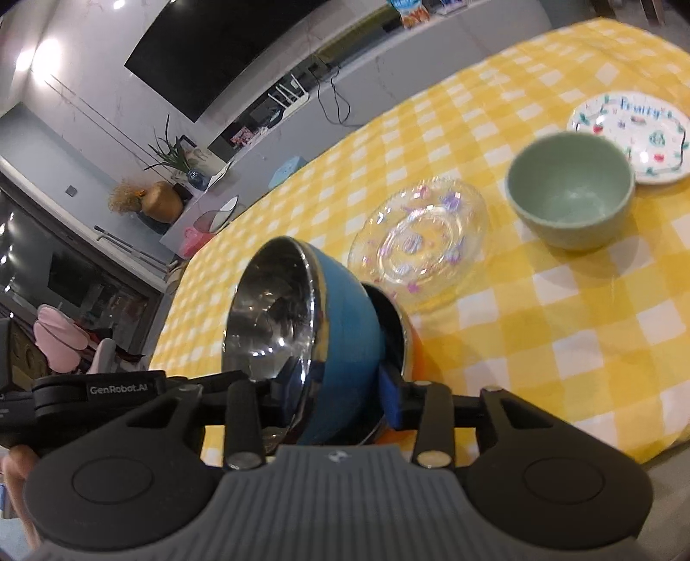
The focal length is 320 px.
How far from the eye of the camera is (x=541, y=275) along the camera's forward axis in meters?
0.200

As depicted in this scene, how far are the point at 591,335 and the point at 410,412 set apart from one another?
151 mm

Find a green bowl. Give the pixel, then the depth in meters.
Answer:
[569, 202], 0.197 meters

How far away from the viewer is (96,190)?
2079 millimetres

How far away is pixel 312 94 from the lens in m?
1.513

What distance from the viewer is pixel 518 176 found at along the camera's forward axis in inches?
7.83

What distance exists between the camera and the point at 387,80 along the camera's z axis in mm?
1375

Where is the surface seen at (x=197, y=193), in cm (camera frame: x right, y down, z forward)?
(-105.8, -70.7, 215.1)

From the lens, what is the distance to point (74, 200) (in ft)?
6.354

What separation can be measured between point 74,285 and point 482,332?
14.062 feet

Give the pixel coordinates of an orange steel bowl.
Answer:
(411, 345)

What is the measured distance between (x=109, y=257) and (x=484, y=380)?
2810 millimetres

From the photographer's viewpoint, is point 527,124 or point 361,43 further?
point 361,43

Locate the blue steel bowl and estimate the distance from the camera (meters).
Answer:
(345, 327), 0.128 meters

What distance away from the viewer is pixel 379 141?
466 mm

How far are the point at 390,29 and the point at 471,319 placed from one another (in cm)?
183.3

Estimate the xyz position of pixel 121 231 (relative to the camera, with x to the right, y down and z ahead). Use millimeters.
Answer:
(-1823, -486, 2217)

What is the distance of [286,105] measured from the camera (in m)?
1.679

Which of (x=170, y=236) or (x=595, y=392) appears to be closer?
(x=595, y=392)

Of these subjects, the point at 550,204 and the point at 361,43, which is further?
the point at 361,43

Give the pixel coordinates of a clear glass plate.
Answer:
(418, 233)
